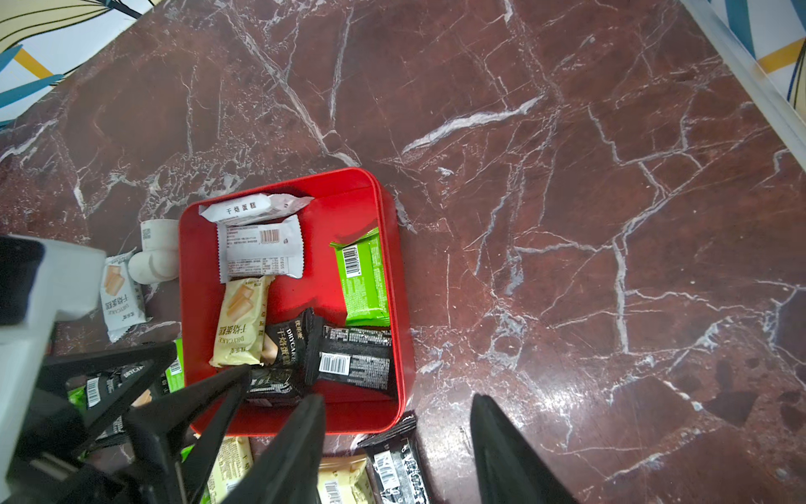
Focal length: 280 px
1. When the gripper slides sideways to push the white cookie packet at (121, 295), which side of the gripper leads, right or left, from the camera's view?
left
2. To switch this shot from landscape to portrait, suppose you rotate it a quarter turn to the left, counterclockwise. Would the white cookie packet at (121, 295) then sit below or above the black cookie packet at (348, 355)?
below
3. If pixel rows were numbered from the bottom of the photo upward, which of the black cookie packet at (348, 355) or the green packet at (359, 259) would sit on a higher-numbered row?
the green packet
